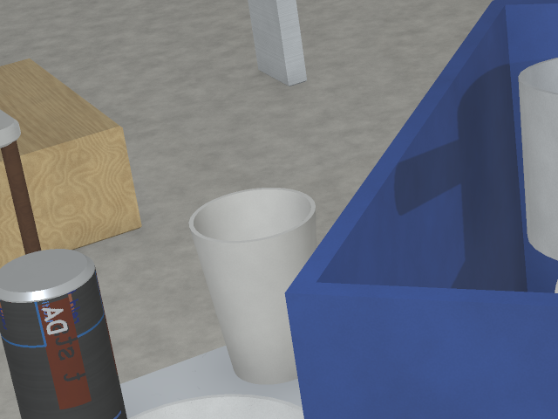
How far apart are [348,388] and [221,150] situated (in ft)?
9.247

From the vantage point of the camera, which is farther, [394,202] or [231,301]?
[231,301]

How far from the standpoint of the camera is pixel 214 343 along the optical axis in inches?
102.62

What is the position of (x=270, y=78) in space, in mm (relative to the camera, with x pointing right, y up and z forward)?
(-22, 341, 3855)

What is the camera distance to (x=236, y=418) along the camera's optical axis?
0.889 meters

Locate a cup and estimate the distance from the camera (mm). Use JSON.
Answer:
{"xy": [255, 273], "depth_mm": 942}

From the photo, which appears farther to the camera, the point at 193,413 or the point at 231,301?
the point at 231,301

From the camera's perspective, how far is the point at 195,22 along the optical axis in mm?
4420

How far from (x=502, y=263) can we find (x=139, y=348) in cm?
172.6

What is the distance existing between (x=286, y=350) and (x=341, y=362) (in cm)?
34.6

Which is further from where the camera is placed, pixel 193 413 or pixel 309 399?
pixel 193 413

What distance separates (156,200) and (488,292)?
2650 millimetres

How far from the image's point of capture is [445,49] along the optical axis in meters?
3.878

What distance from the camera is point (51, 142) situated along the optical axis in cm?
297.5

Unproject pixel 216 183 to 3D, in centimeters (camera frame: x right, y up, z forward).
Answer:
(-13.8, 5.7, 326.5)

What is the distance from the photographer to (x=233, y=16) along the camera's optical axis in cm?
442.4

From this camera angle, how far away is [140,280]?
2876 mm

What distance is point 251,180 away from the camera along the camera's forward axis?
325.6 centimetres
